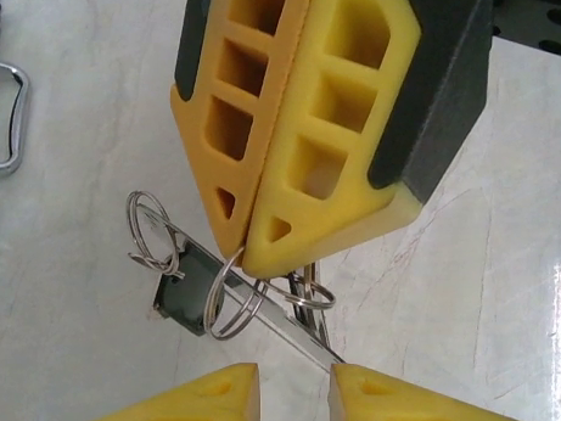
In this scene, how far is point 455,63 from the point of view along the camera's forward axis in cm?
7.0

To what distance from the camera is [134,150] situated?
0.36 meters

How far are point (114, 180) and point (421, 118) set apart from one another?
1.022 feet

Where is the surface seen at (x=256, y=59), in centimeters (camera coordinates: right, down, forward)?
(-0.4, -2.8, 8.9)

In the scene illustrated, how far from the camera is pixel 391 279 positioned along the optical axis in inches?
11.44

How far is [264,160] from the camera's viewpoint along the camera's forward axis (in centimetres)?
8.8

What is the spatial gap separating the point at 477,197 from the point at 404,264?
0.219 ft

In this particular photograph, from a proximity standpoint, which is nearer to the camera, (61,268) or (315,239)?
(315,239)

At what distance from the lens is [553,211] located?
294mm

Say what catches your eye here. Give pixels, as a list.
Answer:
- key [181, 291]

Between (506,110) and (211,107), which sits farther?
(506,110)

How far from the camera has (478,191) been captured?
1.006 ft

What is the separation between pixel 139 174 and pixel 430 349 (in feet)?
0.75

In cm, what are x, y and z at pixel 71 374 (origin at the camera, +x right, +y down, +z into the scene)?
(-12.8, 10.0, 29.3)

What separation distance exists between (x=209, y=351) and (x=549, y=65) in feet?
1.01

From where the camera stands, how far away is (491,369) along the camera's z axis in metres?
0.26

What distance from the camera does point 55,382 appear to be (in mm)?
292

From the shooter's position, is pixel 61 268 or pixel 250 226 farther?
pixel 61 268
